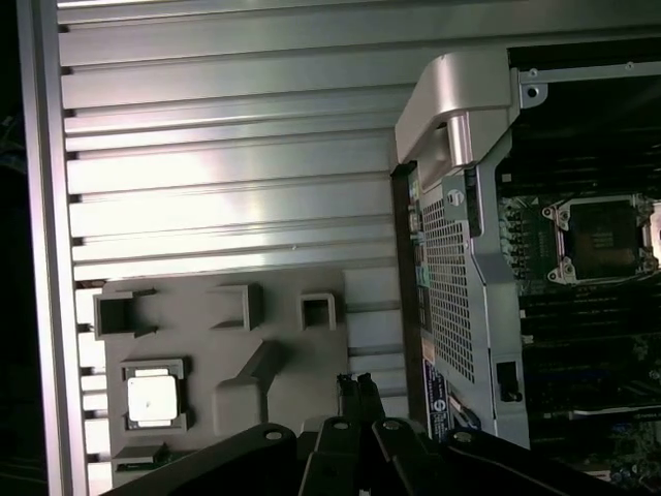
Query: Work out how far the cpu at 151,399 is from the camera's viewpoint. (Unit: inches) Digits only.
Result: 13.7
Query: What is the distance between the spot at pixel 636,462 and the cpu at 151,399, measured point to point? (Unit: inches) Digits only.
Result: 16.7
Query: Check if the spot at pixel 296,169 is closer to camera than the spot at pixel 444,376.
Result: No.
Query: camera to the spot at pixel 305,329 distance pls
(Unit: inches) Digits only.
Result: 12.9
